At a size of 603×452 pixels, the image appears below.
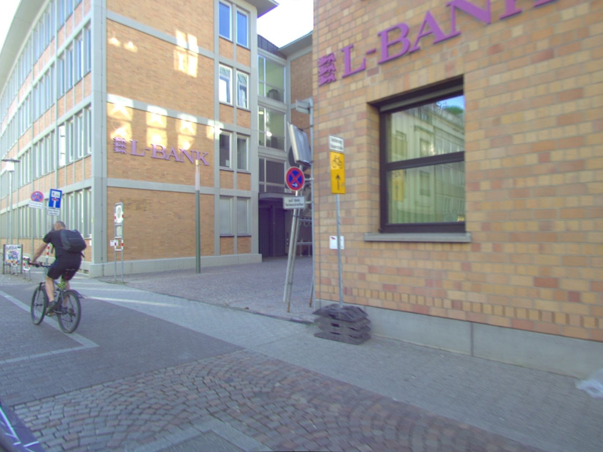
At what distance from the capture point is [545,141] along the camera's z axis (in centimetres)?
423

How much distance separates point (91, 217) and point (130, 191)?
1.75 m

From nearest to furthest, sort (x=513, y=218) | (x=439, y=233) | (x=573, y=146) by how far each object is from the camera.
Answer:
(x=573, y=146) < (x=513, y=218) < (x=439, y=233)

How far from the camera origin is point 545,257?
4.20 m

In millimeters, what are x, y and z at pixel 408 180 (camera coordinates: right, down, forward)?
(1716, -709, 6066)

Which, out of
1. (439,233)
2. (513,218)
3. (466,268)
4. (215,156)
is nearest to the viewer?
(513,218)

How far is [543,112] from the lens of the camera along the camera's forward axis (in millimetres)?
4280

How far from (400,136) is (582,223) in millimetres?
2876

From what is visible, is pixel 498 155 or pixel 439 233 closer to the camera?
pixel 498 155

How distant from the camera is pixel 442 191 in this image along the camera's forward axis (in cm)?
559

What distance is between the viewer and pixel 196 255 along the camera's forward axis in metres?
15.0

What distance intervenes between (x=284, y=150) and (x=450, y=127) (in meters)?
20.8

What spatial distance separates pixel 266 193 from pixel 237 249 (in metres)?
6.30

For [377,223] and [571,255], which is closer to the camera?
[571,255]

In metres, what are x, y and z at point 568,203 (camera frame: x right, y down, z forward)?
(2.89, -0.24, 4.10)

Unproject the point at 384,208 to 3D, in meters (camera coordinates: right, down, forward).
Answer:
(1.33, -0.28, 6.03)

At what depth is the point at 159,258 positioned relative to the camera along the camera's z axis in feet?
52.6

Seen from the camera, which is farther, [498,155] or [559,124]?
[498,155]

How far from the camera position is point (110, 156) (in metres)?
14.7

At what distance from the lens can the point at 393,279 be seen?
5.48 metres

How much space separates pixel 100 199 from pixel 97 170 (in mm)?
1087

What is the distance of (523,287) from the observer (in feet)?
14.3

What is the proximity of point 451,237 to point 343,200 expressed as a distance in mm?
1877
